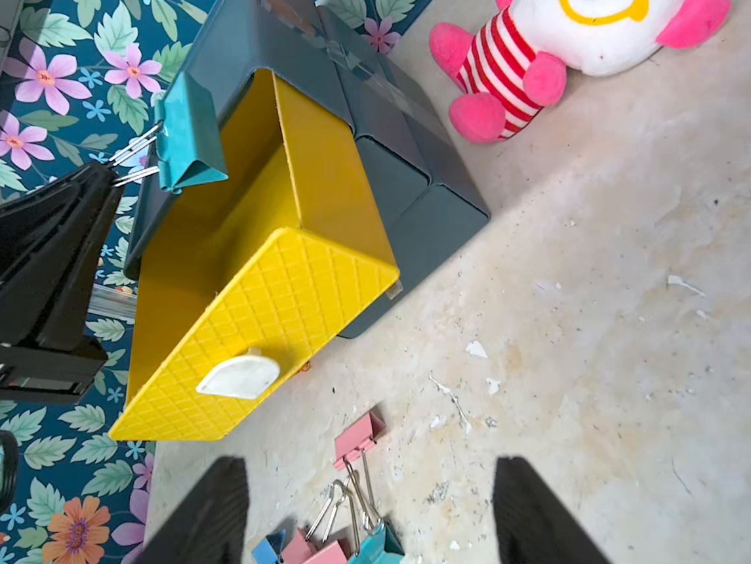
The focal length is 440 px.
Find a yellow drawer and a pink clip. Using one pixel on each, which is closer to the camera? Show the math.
Yellow drawer: at (270, 260), depth ≈ 17.9 cm
Pink clip: at (362, 432), depth ≈ 37.4 cm
Depths: 17.9 < 37.4
Answer: yellow drawer
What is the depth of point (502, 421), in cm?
30.3
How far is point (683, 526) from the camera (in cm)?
21.7
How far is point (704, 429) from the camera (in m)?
0.223
